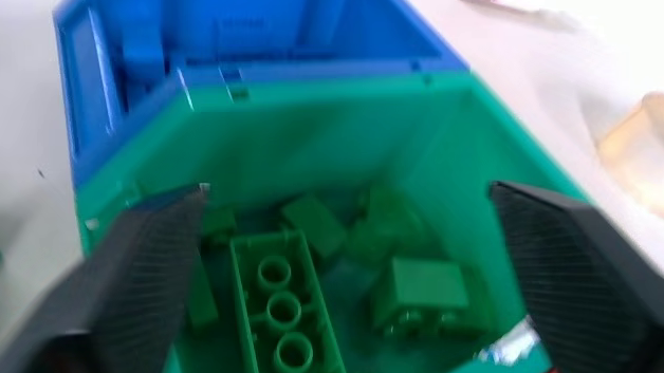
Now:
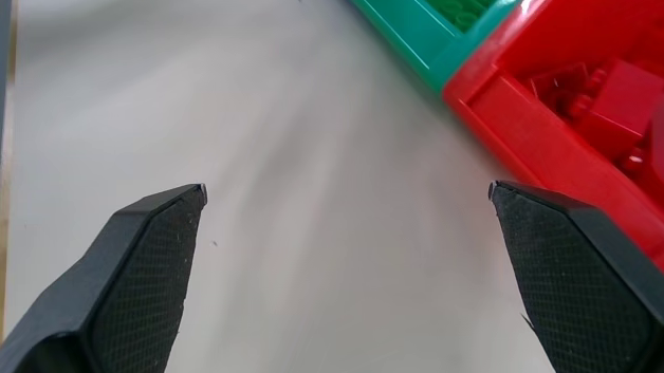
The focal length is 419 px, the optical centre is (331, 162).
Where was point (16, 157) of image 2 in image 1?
out of view
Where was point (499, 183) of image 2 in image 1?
on the gripper
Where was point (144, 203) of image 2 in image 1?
on the gripper
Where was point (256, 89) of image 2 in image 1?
out of view
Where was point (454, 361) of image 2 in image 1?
out of view
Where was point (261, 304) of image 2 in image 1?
out of view
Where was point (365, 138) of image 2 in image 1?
out of view
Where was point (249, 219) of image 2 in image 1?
out of view
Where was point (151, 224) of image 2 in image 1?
on the gripper
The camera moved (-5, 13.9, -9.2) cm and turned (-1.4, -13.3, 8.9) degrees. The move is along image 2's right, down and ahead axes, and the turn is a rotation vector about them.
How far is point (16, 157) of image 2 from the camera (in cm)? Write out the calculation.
Same point in image 1: out of view, so can't triangulate
Depth by eye: about 21.5 cm
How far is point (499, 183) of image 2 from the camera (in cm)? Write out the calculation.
Same point in image 1: it moves with the camera, so can't triangulate
Depth by eye: about 10.1 cm
